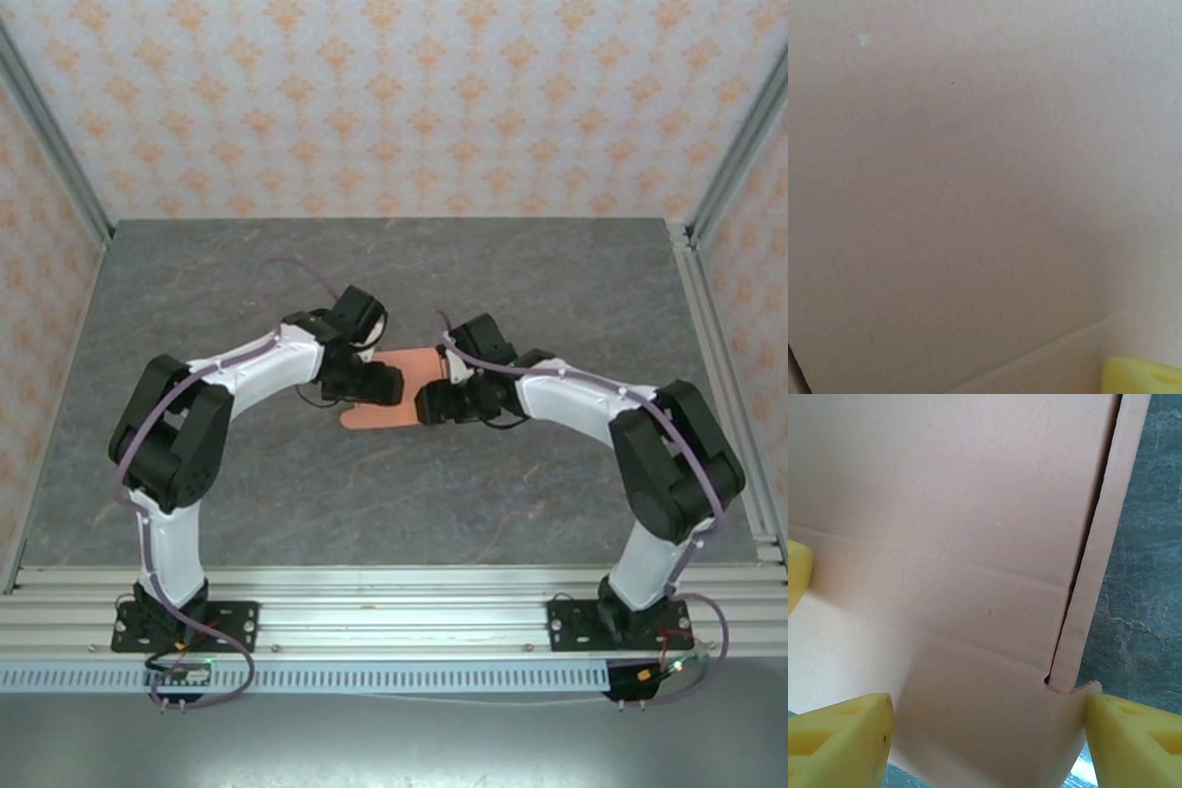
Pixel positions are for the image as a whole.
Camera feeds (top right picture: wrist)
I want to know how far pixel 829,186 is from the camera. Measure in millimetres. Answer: 71 mm
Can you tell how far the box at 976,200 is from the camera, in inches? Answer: 3.1 in
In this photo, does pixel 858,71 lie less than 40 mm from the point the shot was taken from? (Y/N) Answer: N
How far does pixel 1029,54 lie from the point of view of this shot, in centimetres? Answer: 8.0 cm
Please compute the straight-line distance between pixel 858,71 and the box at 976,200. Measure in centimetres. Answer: 3.0 cm
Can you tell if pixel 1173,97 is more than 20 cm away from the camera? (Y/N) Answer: N
